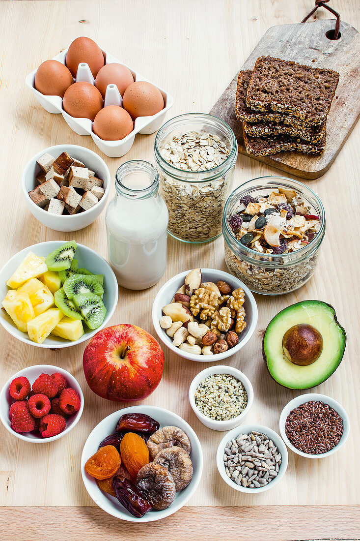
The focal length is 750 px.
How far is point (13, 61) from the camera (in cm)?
102.6
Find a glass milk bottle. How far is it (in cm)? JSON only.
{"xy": [137, 226], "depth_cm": 75.2}
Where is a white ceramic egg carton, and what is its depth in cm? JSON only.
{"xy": [109, 101], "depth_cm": 90.8}
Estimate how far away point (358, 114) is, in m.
0.942
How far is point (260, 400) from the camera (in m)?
0.769
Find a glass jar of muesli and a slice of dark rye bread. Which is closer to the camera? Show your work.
Glass jar of muesli: at (195, 173), depth ≈ 77.5 cm
Slice of dark rye bread: at (291, 88), depth ≈ 89.7 cm
Compare the depths: 77.5 < 89.7
Answer: glass jar of muesli
